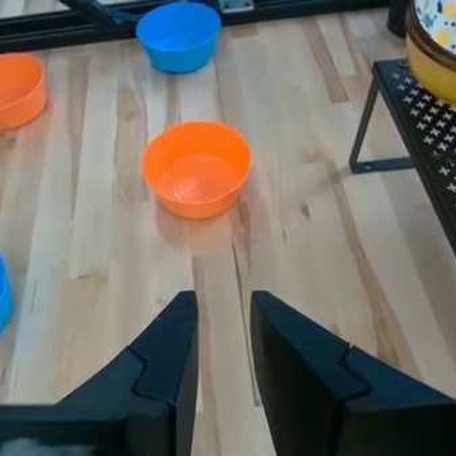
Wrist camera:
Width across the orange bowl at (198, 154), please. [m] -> About 0.116 m, judging by the image.
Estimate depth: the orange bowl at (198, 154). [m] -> The depth is 0.519 m.
